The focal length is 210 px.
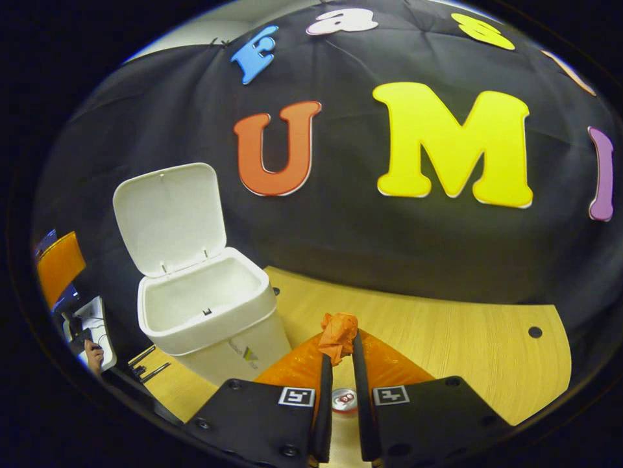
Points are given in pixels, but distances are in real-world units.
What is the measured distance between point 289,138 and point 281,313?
21.48 inches

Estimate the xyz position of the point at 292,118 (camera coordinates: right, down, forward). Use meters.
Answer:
(-0.060, -0.331, 0.451)

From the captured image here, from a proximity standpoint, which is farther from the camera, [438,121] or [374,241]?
[374,241]

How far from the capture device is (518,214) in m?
0.270

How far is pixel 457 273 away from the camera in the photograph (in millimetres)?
407

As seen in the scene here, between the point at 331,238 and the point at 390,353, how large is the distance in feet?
1.531

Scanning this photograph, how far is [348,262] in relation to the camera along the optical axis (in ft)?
1.830

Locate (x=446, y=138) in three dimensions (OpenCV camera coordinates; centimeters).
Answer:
(26.0, -22.4, 30.6)

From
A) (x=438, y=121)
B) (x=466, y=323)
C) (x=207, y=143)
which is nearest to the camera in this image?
(x=438, y=121)

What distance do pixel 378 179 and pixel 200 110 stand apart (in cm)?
71.0

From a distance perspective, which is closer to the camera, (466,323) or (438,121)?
(438,121)

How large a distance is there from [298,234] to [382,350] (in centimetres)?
51.7

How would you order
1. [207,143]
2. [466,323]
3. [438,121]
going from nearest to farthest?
[438,121]
[466,323]
[207,143]

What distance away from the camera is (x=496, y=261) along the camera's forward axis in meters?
0.336

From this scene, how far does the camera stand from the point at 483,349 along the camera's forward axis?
0.298m

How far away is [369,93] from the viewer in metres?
0.346

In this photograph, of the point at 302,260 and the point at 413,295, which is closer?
the point at 413,295

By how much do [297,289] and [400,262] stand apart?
0.343 m

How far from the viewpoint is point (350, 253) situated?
0.543 metres

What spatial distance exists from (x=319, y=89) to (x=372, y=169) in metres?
0.279

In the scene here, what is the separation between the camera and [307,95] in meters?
0.418

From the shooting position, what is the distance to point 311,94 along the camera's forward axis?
0.412 metres

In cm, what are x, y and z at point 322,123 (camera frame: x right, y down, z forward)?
(1.5, -30.1, 43.3)
